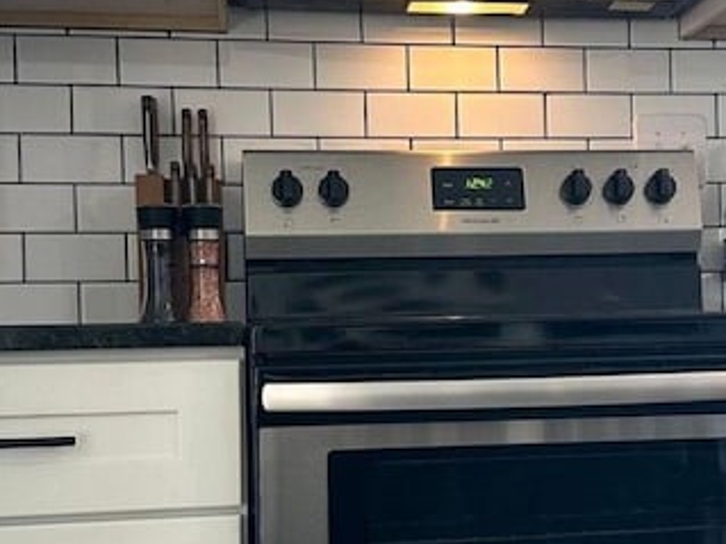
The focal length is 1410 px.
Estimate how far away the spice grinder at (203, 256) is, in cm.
216.4
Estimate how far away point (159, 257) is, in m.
2.154
